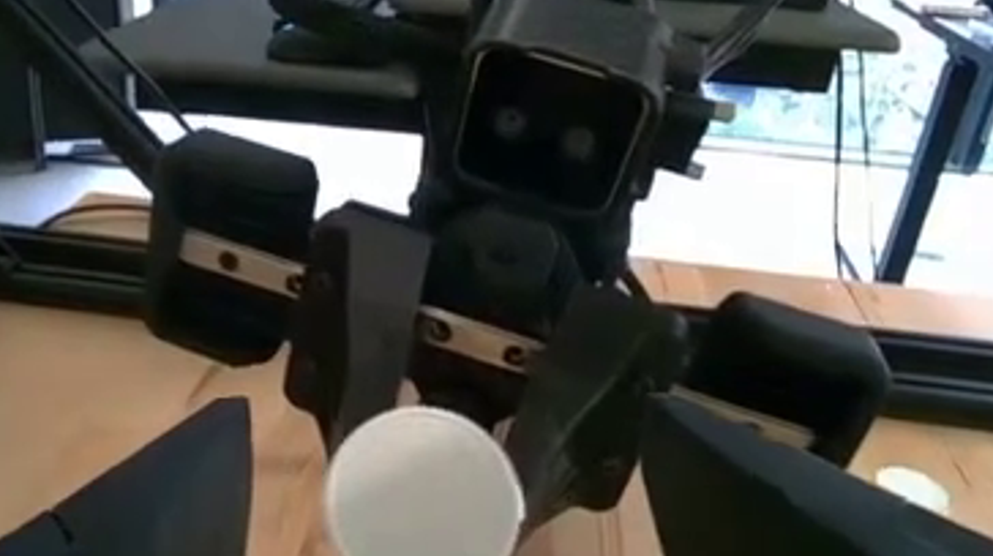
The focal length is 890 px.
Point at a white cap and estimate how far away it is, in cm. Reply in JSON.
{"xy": [424, 494], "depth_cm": 11.6}
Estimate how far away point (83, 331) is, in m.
0.548
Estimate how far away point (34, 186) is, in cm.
280.2
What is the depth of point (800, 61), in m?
0.799
